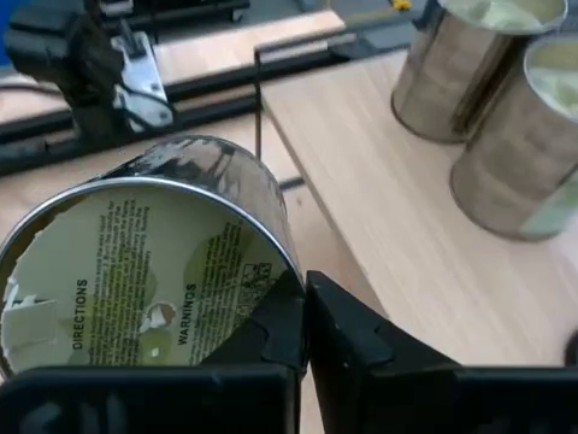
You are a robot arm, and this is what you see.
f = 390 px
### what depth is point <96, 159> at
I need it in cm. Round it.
46

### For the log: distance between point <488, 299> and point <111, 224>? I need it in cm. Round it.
21

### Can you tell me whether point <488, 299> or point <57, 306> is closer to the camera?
point <57, 306>

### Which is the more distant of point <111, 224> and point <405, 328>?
point <405, 328>

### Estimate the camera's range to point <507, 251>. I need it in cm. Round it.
25

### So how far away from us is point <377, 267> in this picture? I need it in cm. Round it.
24

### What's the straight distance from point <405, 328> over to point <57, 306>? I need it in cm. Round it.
18

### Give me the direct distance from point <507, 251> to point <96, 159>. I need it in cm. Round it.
43

